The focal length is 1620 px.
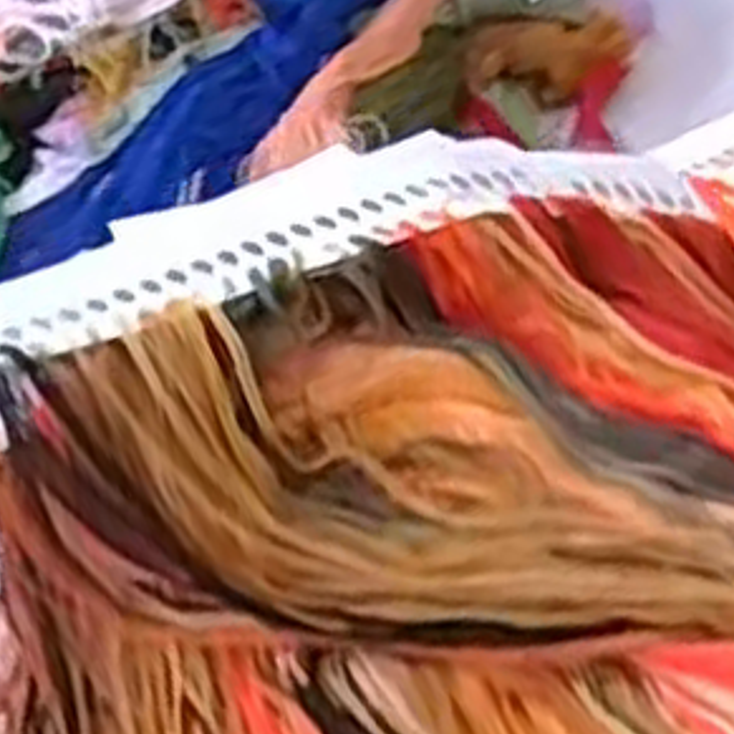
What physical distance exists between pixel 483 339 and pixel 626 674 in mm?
135

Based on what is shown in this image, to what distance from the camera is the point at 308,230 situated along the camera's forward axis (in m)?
0.62

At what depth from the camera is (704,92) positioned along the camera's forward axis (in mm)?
1476

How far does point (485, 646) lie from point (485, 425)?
81mm

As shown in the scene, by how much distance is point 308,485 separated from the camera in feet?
1.92

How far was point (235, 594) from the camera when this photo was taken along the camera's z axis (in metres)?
0.57

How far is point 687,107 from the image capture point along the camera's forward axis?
1.48m

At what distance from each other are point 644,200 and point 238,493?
0.876 ft

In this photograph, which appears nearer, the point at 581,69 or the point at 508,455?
the point at 508,455

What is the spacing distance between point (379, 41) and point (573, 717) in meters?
0.68

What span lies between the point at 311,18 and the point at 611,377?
1.936 ft

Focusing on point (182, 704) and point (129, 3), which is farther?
point (129, 3)

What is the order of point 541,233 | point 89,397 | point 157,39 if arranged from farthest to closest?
point 157,39 → point 541,233 → point 89,397

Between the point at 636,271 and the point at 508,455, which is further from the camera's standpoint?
the point at 636,271

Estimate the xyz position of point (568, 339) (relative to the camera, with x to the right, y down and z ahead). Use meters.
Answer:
(0.077, -0.011, 0.630)

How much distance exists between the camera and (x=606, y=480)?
1.942 ft

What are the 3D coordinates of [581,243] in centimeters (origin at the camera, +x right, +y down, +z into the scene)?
(8.6, -5.0, 65.7)

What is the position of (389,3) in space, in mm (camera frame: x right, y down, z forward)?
(17, -265, 1164)

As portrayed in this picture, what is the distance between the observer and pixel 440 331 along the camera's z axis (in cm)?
61.7

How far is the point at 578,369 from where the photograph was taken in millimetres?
622

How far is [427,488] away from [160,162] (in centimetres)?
59.0

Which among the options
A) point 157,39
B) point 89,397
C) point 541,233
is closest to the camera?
point 89,397

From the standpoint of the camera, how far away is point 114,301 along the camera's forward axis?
0.58 meters
